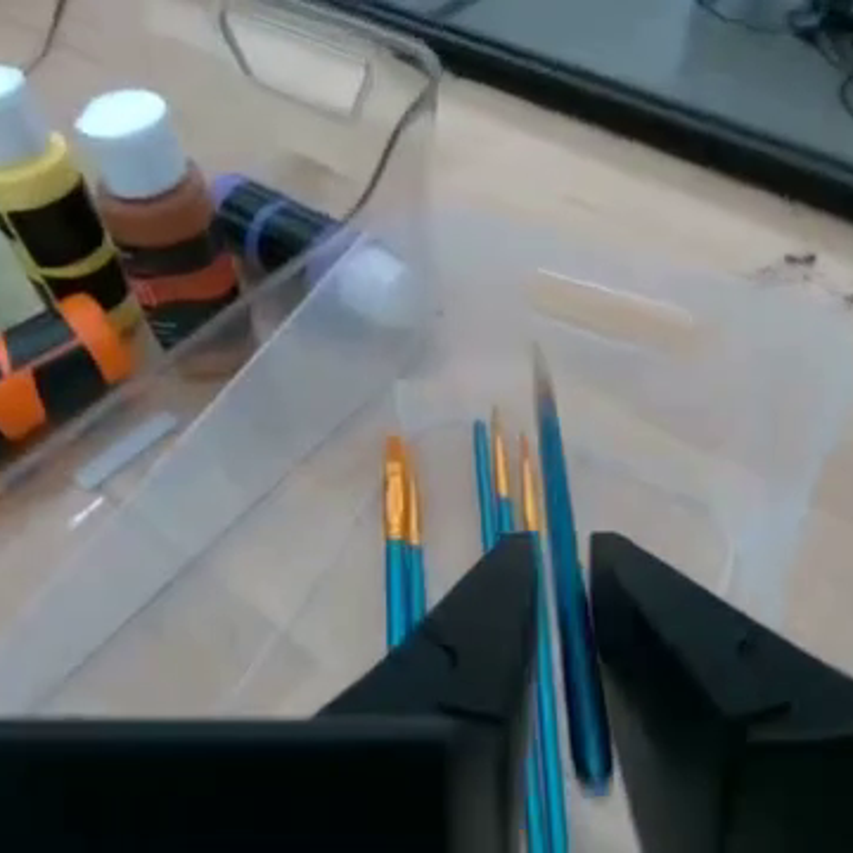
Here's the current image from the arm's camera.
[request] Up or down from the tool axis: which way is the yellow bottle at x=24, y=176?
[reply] Up
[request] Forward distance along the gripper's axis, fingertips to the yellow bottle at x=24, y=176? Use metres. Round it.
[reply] 0.17 metres
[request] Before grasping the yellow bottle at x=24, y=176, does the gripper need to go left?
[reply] Yes
